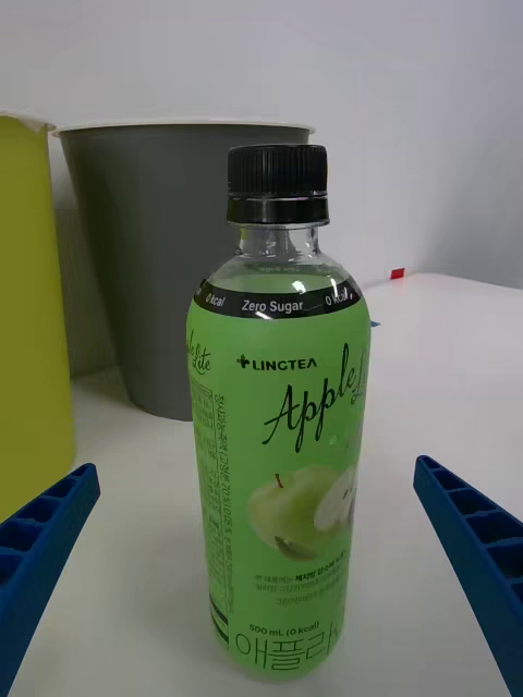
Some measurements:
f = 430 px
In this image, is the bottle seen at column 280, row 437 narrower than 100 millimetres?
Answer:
yes
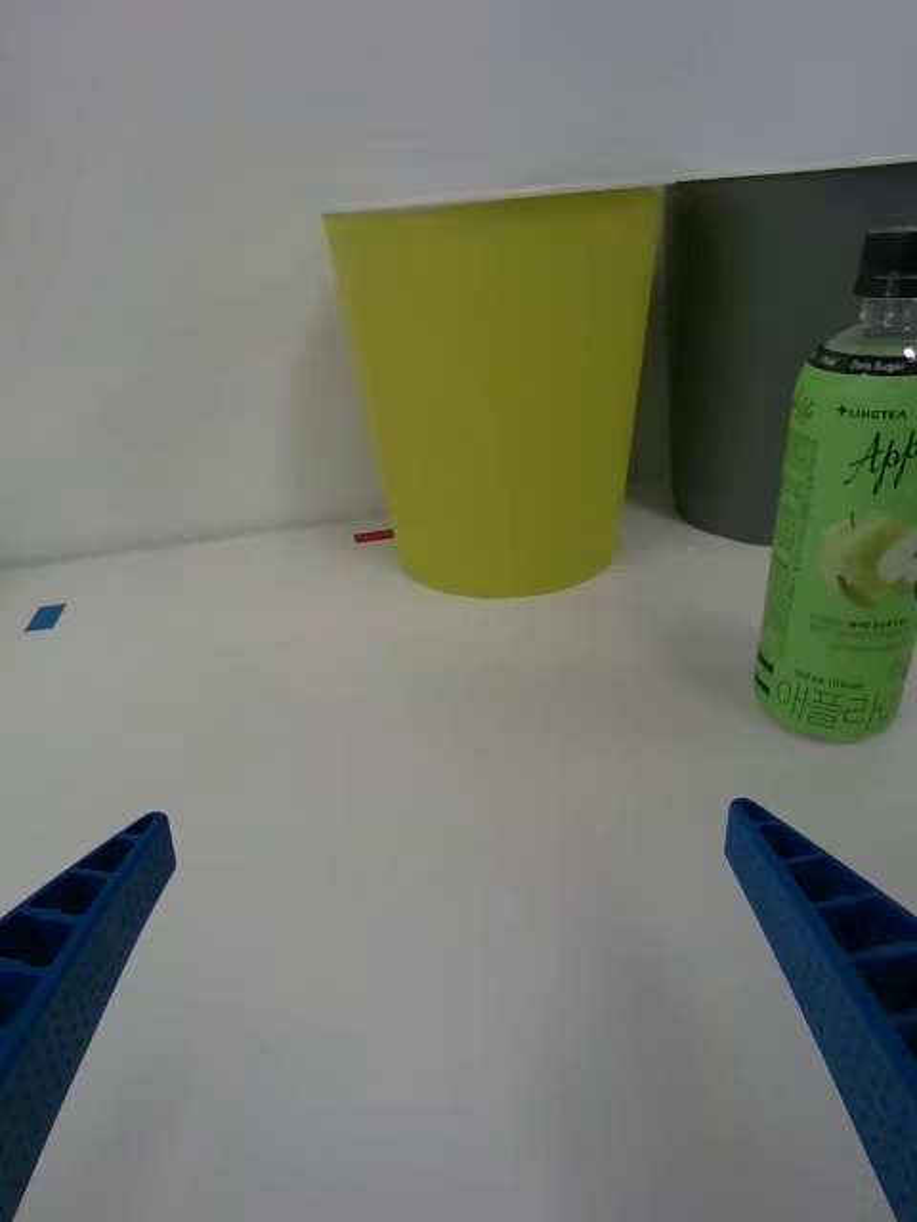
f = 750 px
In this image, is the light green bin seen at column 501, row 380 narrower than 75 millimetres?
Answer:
no
